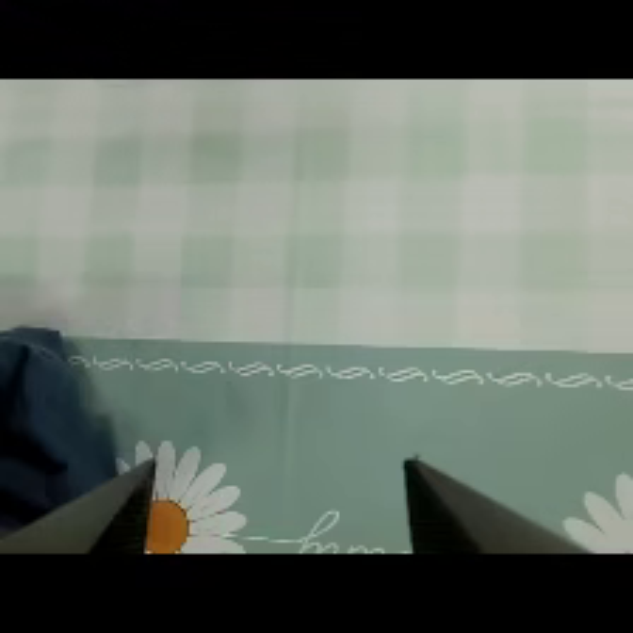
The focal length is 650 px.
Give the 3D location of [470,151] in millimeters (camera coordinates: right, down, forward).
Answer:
(138, -141, 457)

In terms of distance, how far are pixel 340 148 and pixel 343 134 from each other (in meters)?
0.01

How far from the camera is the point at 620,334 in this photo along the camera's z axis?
418 millimetres

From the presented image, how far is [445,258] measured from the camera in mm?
451

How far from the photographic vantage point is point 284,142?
488 millimetres

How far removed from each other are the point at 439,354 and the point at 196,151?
0.794ft

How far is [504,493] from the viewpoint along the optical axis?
1.372ft

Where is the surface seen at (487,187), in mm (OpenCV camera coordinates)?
(148, -114, 451)

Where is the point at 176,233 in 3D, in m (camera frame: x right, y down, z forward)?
(-0.076, -0.091, 0.498)

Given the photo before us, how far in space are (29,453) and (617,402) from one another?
41.0cm

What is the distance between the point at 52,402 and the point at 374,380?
0.788 feet

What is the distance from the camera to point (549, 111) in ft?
1.47

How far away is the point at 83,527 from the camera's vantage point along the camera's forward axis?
143mm

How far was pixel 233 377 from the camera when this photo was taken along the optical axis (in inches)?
18.58

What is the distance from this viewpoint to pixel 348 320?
18.10 inches

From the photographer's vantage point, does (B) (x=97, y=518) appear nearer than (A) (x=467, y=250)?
Yes

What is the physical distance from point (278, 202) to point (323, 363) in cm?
12.7

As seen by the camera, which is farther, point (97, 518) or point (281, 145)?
point (281, 145)

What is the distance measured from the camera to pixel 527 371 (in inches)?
16.82

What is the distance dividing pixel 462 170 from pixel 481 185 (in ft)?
0.06

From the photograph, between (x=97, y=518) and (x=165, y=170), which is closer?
(x=97, y=518)
